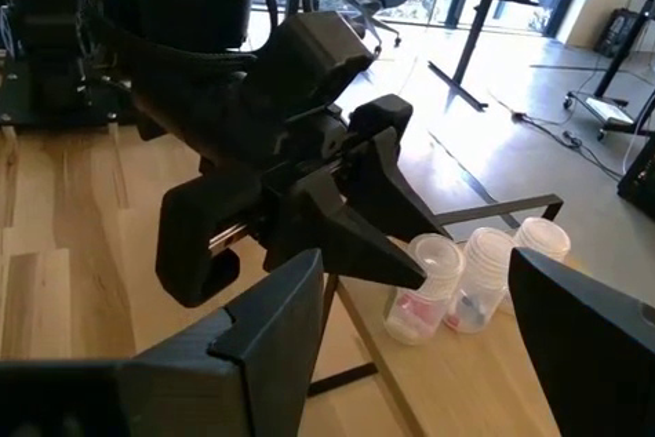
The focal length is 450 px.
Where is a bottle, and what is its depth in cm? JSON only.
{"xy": [419, 305], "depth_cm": 24.2}
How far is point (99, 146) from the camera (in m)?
0.56
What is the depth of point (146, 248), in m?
0.45
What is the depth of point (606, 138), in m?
3.49
